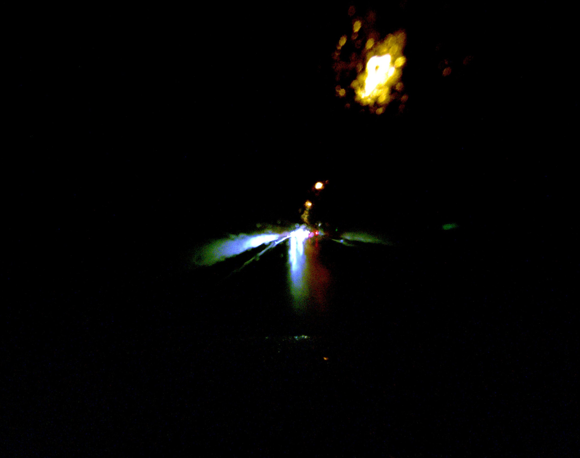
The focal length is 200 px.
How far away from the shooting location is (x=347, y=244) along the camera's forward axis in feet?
64.8

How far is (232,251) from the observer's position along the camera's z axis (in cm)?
1147

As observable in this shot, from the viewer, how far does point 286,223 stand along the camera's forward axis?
189 feet

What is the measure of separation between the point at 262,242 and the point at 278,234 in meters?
18.0

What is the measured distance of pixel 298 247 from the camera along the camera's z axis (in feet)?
61.0

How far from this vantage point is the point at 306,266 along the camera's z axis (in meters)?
9.14

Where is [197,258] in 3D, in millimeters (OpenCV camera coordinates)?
(-3375, 986, 7306)

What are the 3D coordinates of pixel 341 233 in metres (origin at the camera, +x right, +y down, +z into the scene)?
(7.44, 0.30, 30.08)

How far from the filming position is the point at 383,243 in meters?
15.4

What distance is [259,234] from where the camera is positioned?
20.5 metres

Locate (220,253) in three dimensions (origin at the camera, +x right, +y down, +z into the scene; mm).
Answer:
(-3339, 1048, 9652)

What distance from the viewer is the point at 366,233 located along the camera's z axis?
1921 centimetres

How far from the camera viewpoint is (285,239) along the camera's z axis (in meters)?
36.4

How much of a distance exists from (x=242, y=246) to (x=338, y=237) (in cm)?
2069
